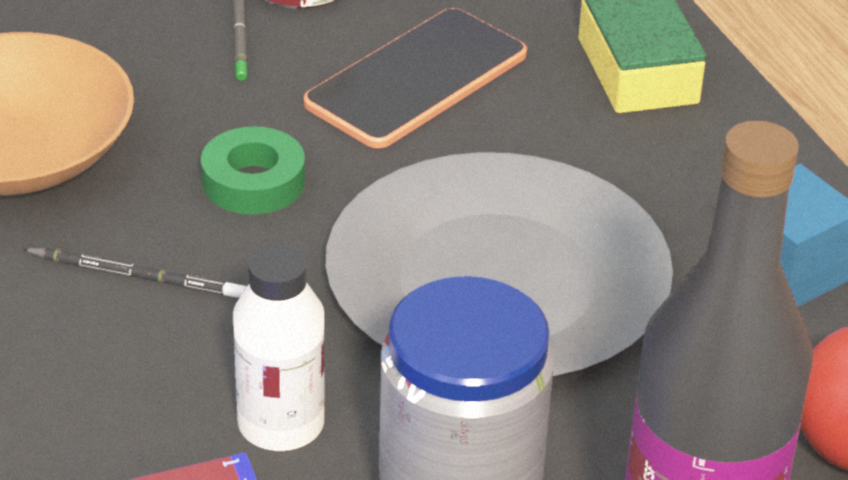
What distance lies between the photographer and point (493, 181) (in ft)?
4.297

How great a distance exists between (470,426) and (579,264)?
27.4 centimetres

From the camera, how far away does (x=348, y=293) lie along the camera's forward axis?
1220 mm

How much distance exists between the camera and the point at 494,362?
100.7cm

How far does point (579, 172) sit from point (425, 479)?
0.328m

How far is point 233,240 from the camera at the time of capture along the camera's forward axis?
1278 millimetres

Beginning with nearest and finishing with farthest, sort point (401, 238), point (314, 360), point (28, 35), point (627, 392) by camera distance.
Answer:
point (314, 360) < point (627, 392) < point (401, 238) < point (28, 35)

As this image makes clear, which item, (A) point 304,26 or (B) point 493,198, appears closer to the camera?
(B) point 493,198

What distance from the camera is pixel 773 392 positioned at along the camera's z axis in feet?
3.013

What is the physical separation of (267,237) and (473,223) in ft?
0.414

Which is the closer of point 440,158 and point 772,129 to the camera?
point 772,129

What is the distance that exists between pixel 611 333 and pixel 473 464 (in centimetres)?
20.3

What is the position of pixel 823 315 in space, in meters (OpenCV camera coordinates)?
(0.236, 0.045, 1.241)

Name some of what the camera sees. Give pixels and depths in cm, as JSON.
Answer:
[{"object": "jar", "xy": [465, 384], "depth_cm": 99.7}, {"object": "plate", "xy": [508, 239], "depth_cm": 128.0}]

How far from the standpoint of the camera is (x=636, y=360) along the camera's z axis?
1.207 m

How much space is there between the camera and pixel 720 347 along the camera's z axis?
2.985 feet

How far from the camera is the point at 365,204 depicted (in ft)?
4.207

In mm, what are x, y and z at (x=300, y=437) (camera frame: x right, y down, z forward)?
(-67, 107, 1143)
